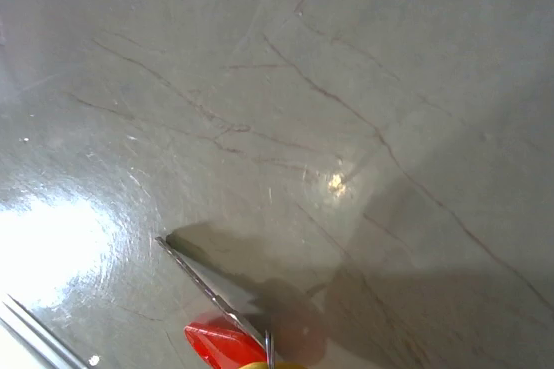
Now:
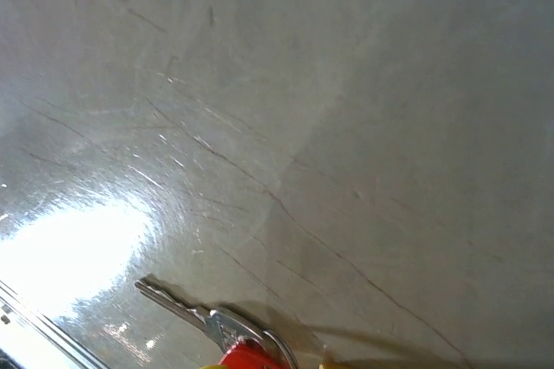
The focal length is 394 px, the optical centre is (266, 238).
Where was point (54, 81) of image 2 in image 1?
[147, 14]
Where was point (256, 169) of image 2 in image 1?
[372, 111]
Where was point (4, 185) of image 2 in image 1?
[26, 139]
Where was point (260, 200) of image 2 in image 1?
[365, 146]
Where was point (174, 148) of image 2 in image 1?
[277, 89]
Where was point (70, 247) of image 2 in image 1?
[89, 212]
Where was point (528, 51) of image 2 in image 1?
out of view
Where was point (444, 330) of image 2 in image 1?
[539, 284]
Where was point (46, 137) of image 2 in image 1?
[110, 80]
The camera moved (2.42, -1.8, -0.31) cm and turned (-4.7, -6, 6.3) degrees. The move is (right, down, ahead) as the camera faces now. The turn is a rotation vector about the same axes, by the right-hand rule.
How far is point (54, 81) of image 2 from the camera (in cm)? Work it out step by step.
Same point in image 1: (147, 14)
Lens distortion: small
With the camera's turn undone = (147, 14) rotated by (4.7, 6, -6.3) degrees = (160, -11)
Shift in x = 160 − 54 = 106 px
Pixels from centre = 160 − 266 = -106 px
Depth = (focal length × move right − pixels from centre × move ahead) ÷ shift = (394 × 2.42 − (-106) × (-0.31)) ÷ 106 = (953.48 − 32.86) ÷ 106 = 920.62 ÷ 106 = 8.7 cm
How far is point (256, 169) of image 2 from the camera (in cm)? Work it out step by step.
Same point in image 1: (372, 111)
Lens distortion: small
With the camera's turn undone = (372, 111) rotated by (4.7, 6, -6.3) degrees = (404, 55)
Shift in x = 404 − 256 = 148 px
Pixels from centre = 404 − 266 = 138 px
Depth = (focal length × move right − pixels from centre × move ahead) ÷ shift = (394 × 2.42 − 138 × (-0.31)) ÷ 148 = (953.48 − (-42.78)) ÷ 148 = 996.26 ÷ 148 = 6.7 cm
